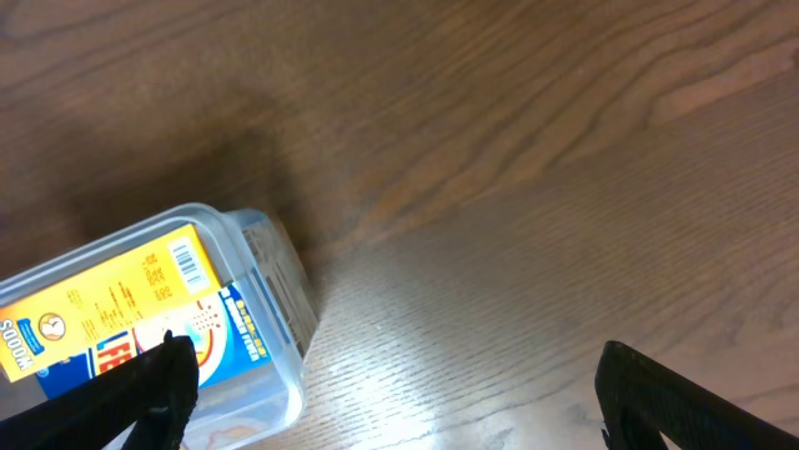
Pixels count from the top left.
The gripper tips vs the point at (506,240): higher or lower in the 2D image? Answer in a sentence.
The gripper tips are lower in the 2D image.
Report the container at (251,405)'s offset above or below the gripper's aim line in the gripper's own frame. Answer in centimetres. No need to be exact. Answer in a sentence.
The up/down offset of the container at (251,405) from the tool axis, in the tool frame, is 14 cm down.
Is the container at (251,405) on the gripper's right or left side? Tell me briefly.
My answer: left.
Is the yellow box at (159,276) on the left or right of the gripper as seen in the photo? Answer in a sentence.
For the yellow box at (159,276), it's left.
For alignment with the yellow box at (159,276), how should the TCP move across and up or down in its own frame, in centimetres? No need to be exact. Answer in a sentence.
Go 13 cm to the left and 5 cm down.
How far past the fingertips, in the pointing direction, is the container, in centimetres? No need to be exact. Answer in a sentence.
It's 11 cm.
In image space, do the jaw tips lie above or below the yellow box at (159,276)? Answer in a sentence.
The jaw tips appear below the yellow box at (159,276) in the photo.
